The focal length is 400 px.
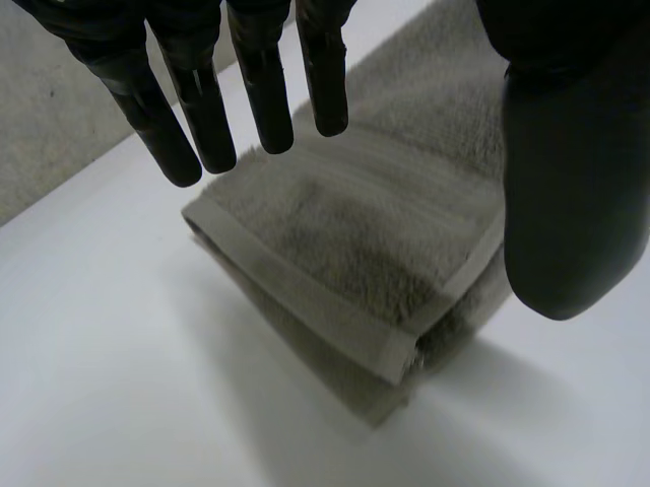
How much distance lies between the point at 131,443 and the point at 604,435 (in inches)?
8.09

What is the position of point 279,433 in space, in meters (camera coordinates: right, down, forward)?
(-0.021, 0.084, 0.178)

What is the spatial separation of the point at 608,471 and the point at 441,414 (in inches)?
2.31

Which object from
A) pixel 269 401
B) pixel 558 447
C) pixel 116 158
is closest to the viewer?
pixel 558 447

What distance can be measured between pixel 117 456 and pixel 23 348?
0.14 metres

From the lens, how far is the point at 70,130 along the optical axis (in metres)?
0.57

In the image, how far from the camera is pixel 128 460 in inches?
7.39

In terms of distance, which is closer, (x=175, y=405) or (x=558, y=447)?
(x=558, y=447)

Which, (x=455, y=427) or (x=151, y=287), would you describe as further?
(x=151, y=287)

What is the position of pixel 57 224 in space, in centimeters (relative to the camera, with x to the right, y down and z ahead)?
(-29.7, -2.5, 43.7)

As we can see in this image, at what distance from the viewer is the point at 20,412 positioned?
22.4 cm

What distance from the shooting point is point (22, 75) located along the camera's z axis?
52.0cm

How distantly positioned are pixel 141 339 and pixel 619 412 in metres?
0.24

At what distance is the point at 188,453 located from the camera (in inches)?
7.21

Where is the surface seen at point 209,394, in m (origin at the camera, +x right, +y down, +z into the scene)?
(-0.058, 0.074, 0.200)

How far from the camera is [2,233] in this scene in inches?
20.39

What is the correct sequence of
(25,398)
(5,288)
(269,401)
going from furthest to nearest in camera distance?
(5,288) > (25,398) > (269,401)

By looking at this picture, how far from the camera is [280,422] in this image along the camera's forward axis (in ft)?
0.59

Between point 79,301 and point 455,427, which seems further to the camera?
point 79,301

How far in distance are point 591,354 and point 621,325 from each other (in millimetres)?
21

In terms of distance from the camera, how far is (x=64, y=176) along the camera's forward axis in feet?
1.91

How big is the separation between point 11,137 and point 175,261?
43.9 cm

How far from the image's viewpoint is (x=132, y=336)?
23.8cm
